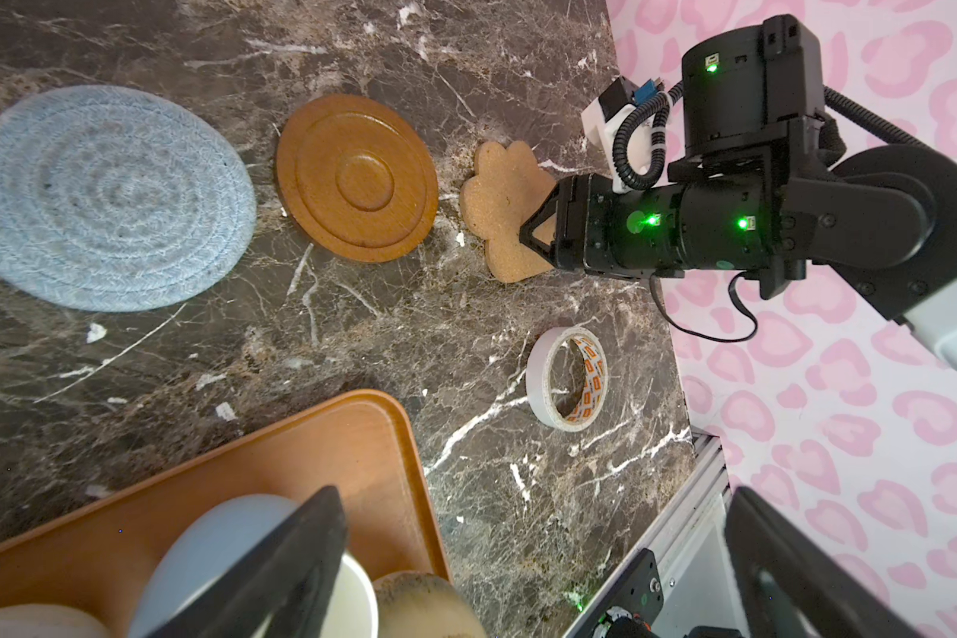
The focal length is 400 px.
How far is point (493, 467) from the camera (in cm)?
34.1
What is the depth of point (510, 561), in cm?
34.4
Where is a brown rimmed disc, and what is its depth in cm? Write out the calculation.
Location: (357, 177)
Opposite edges: (298, 225), (415, 132)
Apparent span = √((415 − 298)² + (225 − 132)²) = 149 px
Physical span ≈ 10.7 cm
Depth = focal length × physical span ÷ apparent span = 400 × 10.7 ÷ 149 = 28.7 cm
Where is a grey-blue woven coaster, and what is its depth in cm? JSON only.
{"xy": [109, 197], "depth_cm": 19.8}
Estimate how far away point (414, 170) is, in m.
0.304
